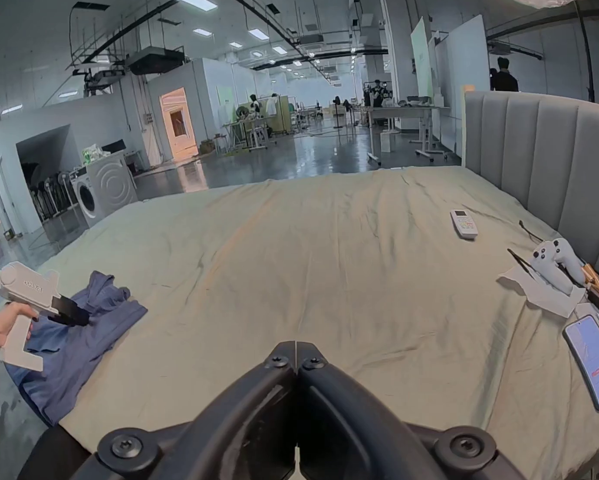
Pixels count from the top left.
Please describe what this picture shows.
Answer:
The picture shows a black gripper in front of a bed with a beige cover, with a blue garment on the left, several handheld devices on the right, and a large open workspace in the background.
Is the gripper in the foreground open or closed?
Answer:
The gripper is closed.
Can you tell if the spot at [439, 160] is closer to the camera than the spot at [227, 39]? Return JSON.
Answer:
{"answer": true}
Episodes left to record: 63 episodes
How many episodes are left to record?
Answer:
There are 63 episodes left to record.
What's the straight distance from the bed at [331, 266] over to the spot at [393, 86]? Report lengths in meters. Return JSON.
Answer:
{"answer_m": 6.03}
